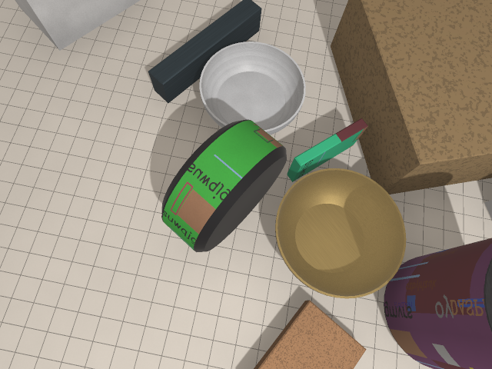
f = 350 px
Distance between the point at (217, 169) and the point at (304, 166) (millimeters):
87
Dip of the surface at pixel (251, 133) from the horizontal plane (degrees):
37
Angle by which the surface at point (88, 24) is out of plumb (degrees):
0
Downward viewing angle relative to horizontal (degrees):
71
